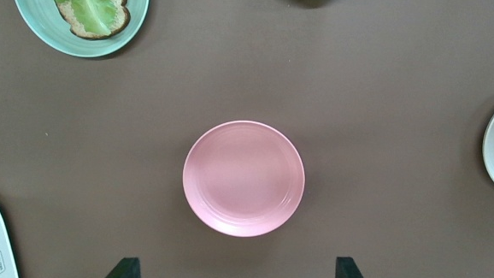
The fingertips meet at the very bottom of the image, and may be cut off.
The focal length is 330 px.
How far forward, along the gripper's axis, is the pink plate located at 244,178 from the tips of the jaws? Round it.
Approx. 16 inches
